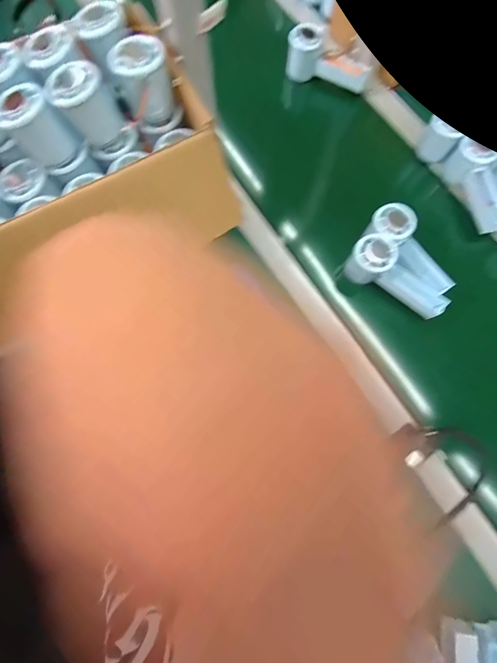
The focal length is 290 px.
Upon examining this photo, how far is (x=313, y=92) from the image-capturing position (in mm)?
606

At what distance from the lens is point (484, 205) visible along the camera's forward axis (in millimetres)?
455

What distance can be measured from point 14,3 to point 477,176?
99.0cm

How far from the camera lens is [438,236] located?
551 mm

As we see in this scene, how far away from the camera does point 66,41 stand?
310 mm

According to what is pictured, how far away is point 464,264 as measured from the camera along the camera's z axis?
1.802ft

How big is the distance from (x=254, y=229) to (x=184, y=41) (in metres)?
0.23

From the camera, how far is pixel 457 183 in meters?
0.48

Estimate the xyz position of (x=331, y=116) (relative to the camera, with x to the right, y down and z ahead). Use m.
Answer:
(0.188, -0.486, 0.645)

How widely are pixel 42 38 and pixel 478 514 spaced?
852 mm

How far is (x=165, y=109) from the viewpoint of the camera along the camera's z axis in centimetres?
35.0

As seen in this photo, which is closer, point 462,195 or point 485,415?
point 462,195

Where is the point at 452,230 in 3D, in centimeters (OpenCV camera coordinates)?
(37.5, -18.5, 52.4)

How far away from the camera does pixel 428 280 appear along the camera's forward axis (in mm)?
431

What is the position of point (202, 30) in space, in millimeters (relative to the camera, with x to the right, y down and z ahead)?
(-51, -333, 317)

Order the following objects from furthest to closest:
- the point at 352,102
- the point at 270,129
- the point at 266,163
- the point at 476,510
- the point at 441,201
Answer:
the point at 266,163, the point at 270,129, the point at 352,102, the point at 441,201, the point at 476,510

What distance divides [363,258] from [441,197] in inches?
10.38

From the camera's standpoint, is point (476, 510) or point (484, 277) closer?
point (476, 510)

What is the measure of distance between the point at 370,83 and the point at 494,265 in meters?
0.41

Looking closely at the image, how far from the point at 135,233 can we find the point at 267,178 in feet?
2.17

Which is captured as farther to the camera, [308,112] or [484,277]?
[308,112]

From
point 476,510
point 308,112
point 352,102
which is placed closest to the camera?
point 476,510

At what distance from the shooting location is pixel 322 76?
0.55m
